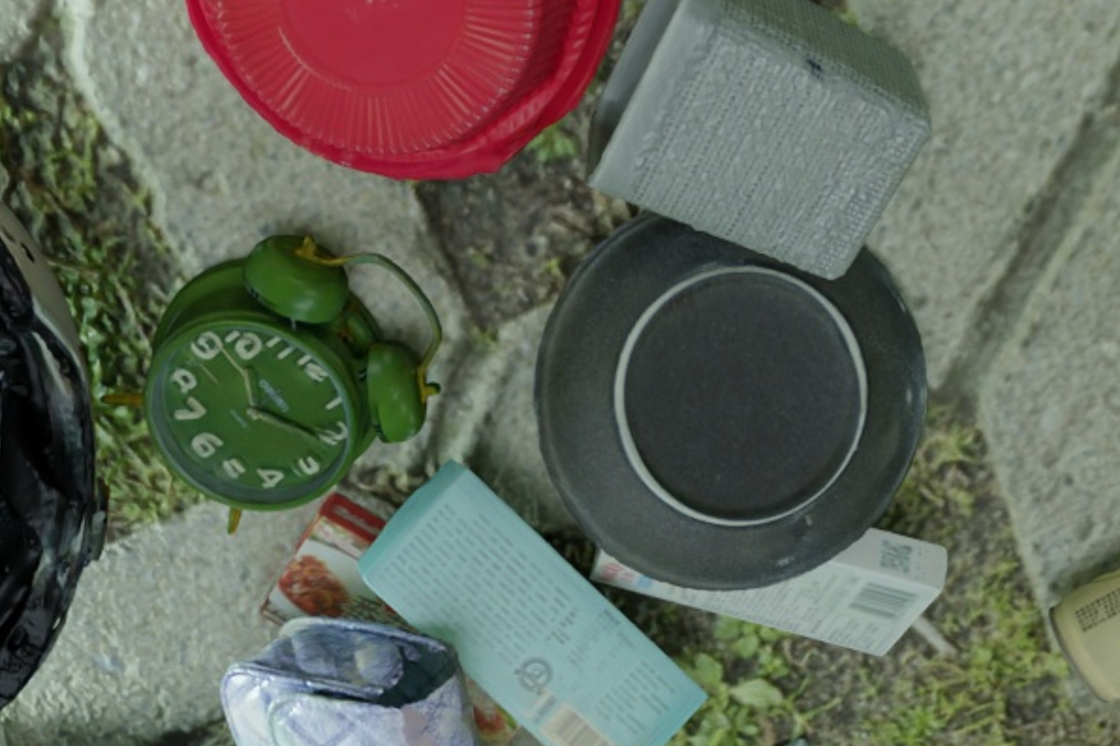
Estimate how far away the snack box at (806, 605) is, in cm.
83.6
